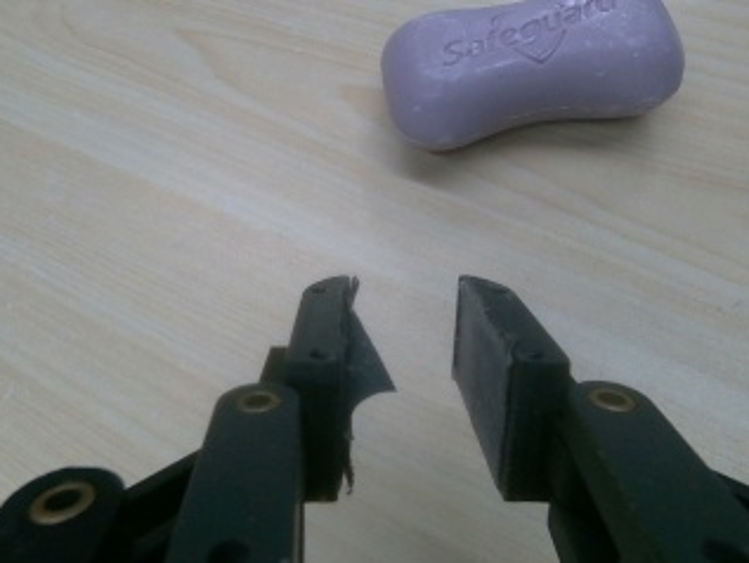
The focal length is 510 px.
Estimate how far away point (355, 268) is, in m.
0.17
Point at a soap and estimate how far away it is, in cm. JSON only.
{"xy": [532, 69], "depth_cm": 15.2}
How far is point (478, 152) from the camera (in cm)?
17.6
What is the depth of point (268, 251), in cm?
17.5
